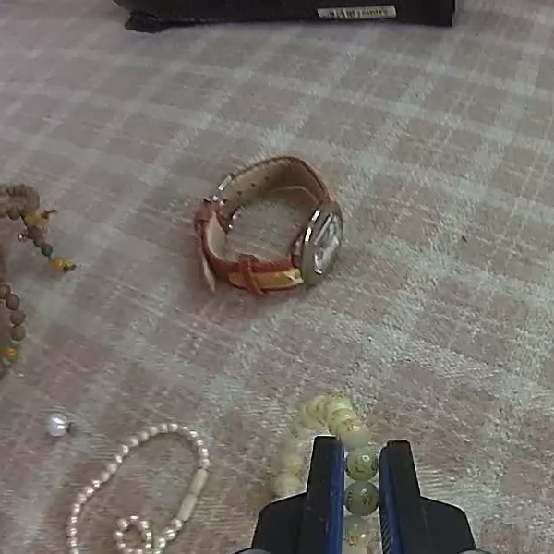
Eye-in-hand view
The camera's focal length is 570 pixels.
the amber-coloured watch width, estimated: 6 cm
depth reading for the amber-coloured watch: 21 cm
